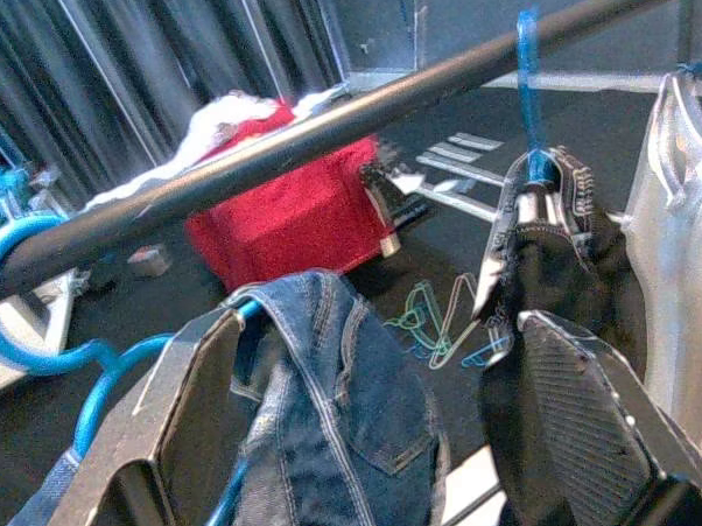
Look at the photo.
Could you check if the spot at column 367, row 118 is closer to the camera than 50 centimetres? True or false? True.
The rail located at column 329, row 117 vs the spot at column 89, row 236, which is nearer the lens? The spot at column 89, row 236.
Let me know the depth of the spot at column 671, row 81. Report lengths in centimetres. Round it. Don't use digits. Forty-one centimetres.
